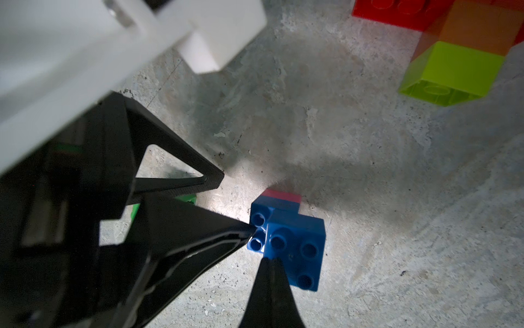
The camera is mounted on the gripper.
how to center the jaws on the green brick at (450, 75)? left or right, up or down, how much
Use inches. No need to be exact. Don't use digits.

Right by four inches, up by three inches

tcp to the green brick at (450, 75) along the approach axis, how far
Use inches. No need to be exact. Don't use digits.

Two inches

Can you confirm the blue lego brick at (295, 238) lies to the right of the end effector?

Yes

